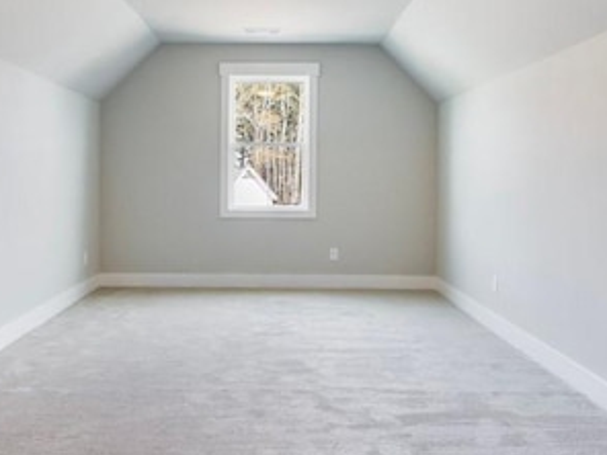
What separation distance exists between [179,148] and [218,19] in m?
1.66

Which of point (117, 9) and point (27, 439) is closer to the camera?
point (27, 439)

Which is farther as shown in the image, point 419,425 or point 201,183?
point 201,183

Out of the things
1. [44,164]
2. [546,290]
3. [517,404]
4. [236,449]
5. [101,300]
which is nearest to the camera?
[236,449]

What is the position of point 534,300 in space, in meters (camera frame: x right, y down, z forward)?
(1.47, 0.45, 4.47)

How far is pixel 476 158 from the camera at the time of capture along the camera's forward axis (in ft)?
18.5

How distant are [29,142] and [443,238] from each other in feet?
12.6

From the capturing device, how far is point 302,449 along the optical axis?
2.85 meters

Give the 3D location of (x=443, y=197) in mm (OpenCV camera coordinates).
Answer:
(1336, -304, 6568)

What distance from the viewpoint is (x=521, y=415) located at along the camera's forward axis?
336cm

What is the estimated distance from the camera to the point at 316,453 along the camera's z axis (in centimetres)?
282

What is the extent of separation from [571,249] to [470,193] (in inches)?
76.1

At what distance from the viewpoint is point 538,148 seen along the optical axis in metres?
4.38

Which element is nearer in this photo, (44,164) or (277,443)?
(277,443)

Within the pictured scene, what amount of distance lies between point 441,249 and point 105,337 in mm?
3378

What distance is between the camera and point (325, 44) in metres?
6.50

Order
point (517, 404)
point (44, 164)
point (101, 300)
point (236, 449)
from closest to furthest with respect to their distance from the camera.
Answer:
1. point (236, 449)
2. point (517, 404)
3. point (44, 164)
4. point (101, 300)

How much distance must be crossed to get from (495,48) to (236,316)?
278 cm

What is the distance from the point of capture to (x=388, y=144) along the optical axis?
675cm

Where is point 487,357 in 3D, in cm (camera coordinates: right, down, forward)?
(114, 80, 439)

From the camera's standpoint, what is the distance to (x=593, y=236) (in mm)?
3640

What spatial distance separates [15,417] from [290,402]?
4.28 ft

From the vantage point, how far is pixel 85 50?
16.3ft
